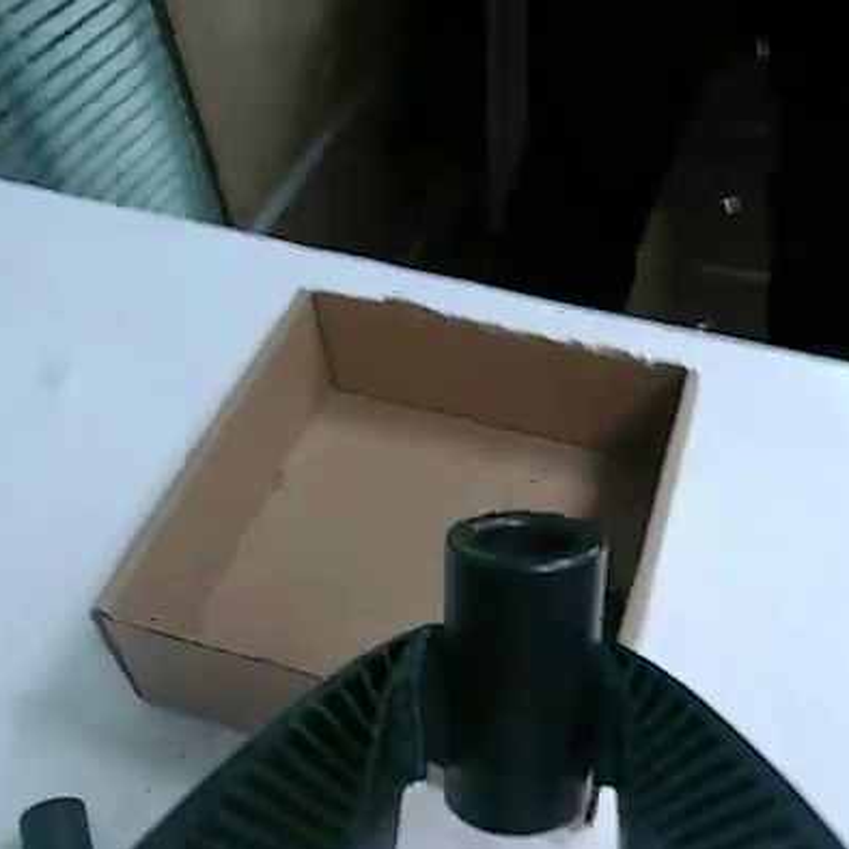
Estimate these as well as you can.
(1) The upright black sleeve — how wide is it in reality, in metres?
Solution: 0.023 m
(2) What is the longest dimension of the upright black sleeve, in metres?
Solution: 0.047 m
